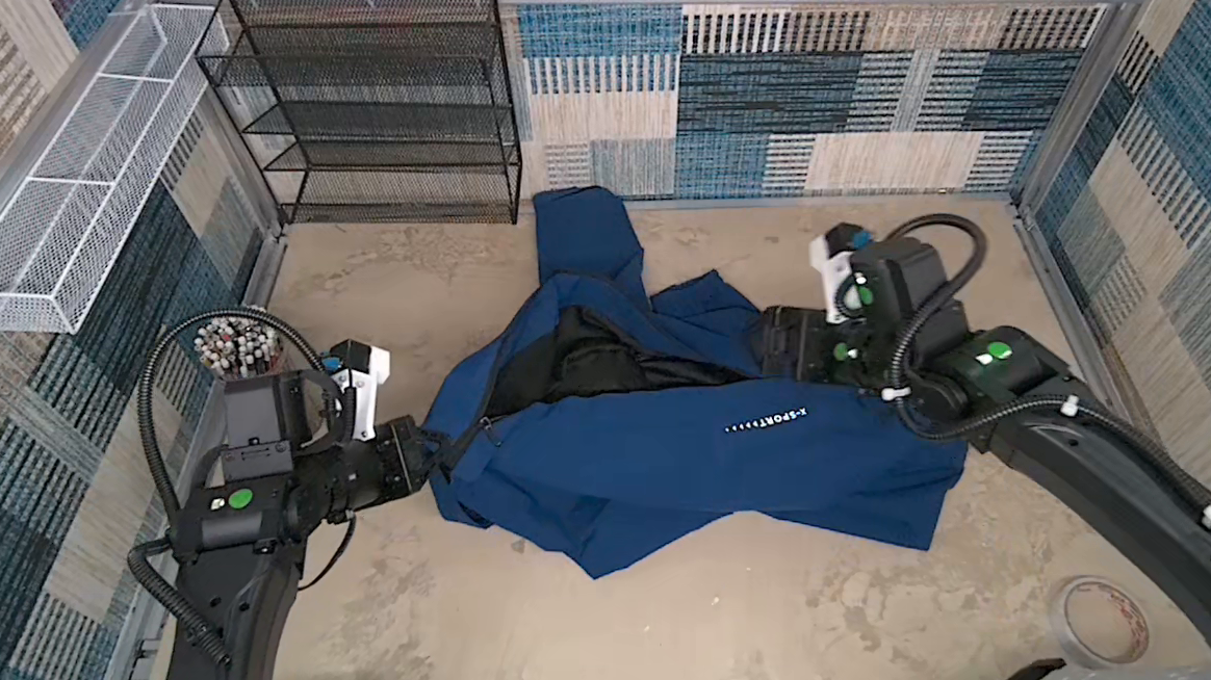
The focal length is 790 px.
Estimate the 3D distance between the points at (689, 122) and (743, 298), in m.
0.274
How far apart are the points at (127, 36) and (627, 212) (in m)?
0.671
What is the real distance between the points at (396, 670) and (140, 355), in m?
0.473
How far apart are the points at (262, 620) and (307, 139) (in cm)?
80.6
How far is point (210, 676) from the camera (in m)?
0.453
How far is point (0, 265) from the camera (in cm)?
68.4
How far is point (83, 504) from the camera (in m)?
0.829
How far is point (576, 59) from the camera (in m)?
1.070
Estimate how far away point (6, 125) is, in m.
0.739
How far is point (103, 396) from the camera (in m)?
0.863
